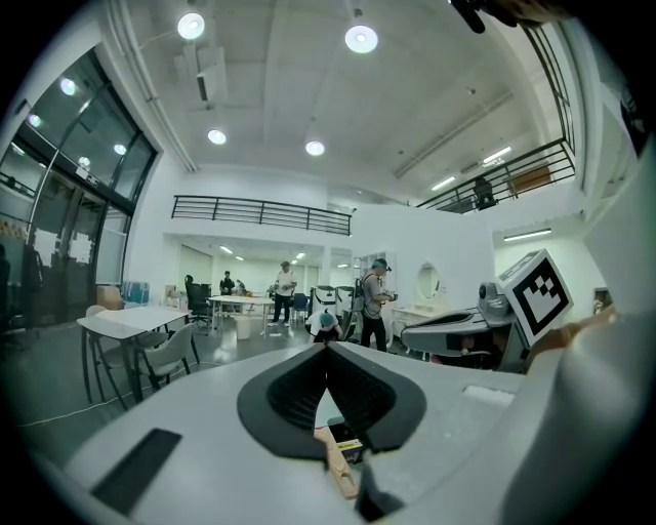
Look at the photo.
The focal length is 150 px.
Prompt: Calculate the distance from pixel (441, 244) to pixel (279, 167). (Unit: m) Tell me briefly.
Response: About 5.29 metres apart.

Prompt: What's the depth to pixel (310, 145) in m? Tell me briefly.
Response: Looks like 3.85 metres.

Prompt: i need the depth for pixel (206, 188)
(Unit: m) Tell me briefly.
Response: Close to 4.12 metres.

Prompt: Find the depth of pixel (279, 167). (Unit: m) Tell me briefly.
Response: The camera is 4.74 metres from pixel (279, 167).

Prompt: how far is pixel (310, 145) from pixel (456, 157) in real life
(Unit: m) Tell me briefly.
Response: They're about 5.45 metres apart.

